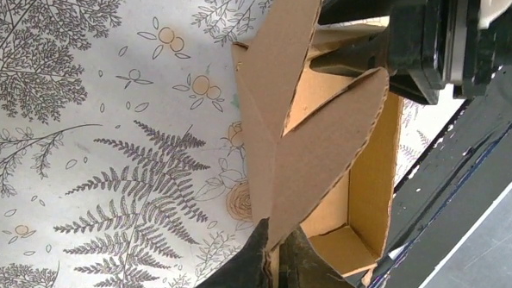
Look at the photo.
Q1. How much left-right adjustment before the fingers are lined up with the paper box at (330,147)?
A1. 1.5 centimetres to the right

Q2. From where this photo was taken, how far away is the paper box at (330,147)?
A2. about 11.4 centimetres

